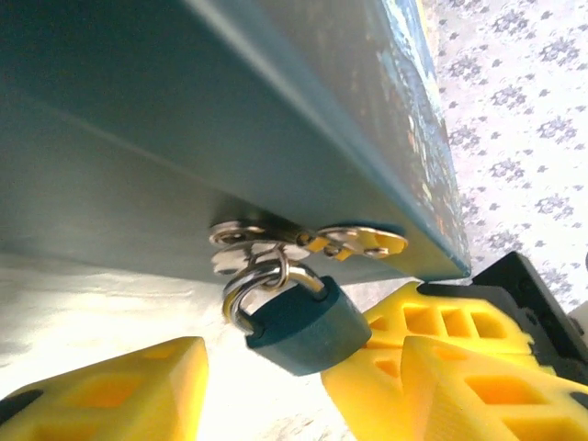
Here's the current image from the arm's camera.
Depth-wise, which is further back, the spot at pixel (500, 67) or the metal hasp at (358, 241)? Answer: spot at pixel (500, 67)
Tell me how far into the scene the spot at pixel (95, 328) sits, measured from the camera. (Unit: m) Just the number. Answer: 0.114
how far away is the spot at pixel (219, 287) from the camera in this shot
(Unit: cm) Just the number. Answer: 16.2
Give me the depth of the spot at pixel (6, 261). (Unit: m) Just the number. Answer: 0.094
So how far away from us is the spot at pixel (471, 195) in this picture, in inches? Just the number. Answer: 23.9
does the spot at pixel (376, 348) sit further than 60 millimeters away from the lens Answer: Yes.
